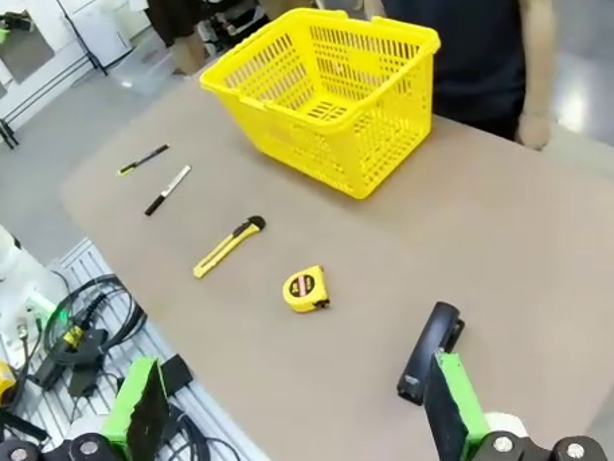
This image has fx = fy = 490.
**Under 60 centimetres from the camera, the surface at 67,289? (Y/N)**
N

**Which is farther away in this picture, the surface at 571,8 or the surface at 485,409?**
the surface at 571,8

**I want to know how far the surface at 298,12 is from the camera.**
86.3 centimetres

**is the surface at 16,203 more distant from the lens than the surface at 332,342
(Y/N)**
Y

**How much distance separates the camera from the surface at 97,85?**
375.2 centimetres

